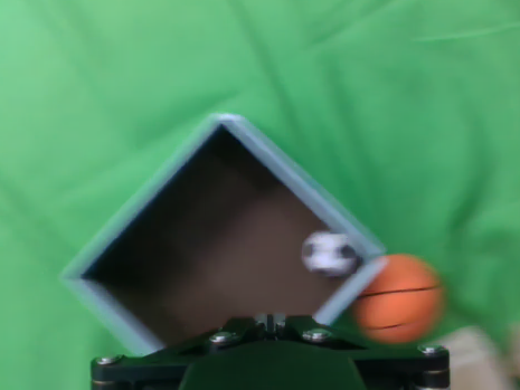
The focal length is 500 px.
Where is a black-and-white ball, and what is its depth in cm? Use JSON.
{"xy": [332, 260], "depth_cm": 35.5}
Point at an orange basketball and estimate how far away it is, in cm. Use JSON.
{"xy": [399, 304], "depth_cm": 33.2}
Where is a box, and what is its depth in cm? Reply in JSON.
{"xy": [190, 263], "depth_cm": 39.9}
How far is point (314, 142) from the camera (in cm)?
39.3
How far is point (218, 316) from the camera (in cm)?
39.8
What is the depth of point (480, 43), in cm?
38.2
